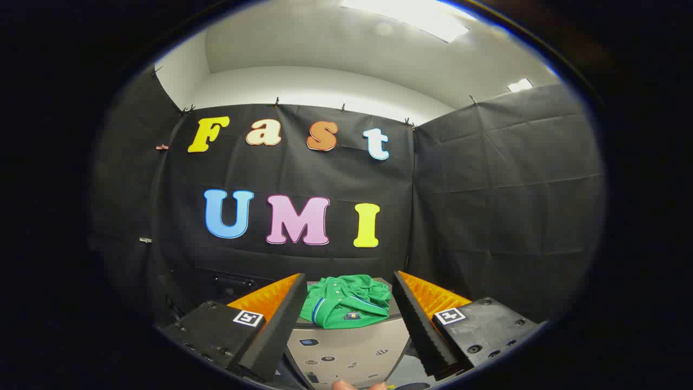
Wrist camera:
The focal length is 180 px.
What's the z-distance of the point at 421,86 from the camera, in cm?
161.6 cm
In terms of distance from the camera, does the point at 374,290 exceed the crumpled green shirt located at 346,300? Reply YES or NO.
YES
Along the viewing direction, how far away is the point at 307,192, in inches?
39.0 in
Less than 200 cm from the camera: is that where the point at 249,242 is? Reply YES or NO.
YES
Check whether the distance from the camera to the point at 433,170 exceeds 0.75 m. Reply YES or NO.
YES
